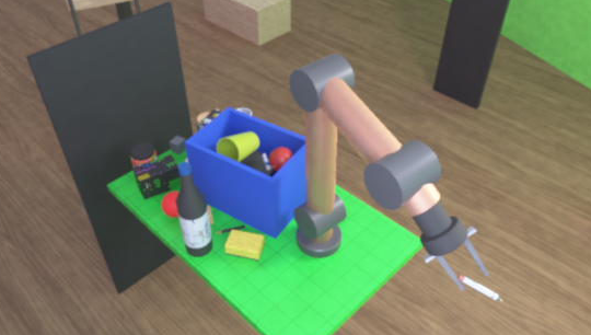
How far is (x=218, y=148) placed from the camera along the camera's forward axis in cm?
143.3

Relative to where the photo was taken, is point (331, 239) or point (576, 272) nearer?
point (331, 239)

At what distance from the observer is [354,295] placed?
52.09 inches

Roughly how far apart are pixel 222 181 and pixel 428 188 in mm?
659

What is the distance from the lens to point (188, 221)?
1.310 metres

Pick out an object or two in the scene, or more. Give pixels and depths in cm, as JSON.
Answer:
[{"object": "box", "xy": [158, 176], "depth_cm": 154.1}, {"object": "cup", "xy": [242, 142], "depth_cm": 141.3}, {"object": "bottle", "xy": [193, 215], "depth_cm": 129.5}, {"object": "sponge", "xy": [244, 244], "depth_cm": 139.3}]

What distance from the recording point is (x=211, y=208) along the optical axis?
1.544 m

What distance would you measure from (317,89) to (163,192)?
73.9 cm

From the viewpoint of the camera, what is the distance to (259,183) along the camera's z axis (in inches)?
52.92

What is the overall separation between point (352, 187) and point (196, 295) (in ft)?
3.435

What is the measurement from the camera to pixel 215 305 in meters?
2.317

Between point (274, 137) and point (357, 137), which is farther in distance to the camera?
point (274, 137)

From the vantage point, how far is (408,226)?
105.48 inches

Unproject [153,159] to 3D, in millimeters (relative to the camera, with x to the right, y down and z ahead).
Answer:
(-442, -26, 1595)

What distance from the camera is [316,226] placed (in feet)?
4.323

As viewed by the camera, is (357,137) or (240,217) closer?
(357,137)

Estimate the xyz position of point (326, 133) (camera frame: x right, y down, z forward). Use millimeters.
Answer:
(70, -77, 1162)

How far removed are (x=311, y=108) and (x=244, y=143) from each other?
1.211 ft
